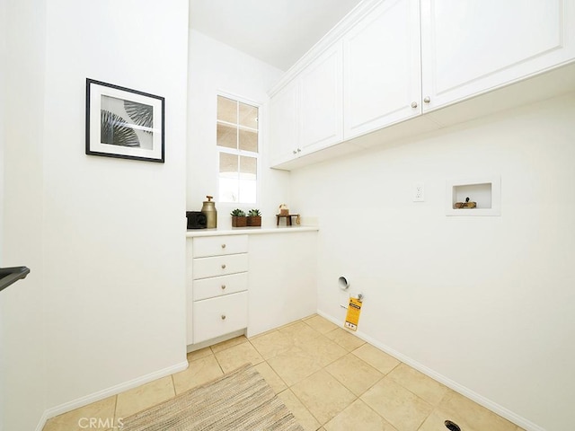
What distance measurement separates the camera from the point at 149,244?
1317 millimetres

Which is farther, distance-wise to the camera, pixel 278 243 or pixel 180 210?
pixel 278 243

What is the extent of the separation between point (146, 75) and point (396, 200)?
1.89 meters

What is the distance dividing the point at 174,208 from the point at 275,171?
1.38 meters

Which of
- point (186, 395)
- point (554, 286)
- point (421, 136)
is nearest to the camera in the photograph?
point (554, 286)

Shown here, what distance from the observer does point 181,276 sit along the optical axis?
1420mm

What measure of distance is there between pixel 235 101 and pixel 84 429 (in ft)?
8.76

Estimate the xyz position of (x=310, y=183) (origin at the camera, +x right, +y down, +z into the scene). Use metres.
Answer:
(0.26, -0.36, 2.34)

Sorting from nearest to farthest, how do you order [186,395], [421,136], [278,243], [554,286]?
[554,286] → [186,395] → [421,136] → [278,243]

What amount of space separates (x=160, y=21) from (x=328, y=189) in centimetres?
176

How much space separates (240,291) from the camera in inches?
68.0

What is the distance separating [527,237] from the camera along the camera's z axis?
3.45 feet

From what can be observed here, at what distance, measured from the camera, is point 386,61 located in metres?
1.31

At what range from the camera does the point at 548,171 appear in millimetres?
1001

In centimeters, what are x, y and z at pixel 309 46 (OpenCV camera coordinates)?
(23, -179, 220)

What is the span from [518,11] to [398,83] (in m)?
0.49

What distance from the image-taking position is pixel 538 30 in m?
0.84

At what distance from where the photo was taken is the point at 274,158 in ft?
7.74

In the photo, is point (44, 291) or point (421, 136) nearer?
point (44, 291)

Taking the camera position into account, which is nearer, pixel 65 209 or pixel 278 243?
pixel 65 209

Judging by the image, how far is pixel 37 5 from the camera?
99cm

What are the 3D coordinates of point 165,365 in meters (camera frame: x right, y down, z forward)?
(-0.80, 0.99, 1.37)

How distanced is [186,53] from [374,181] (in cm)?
165
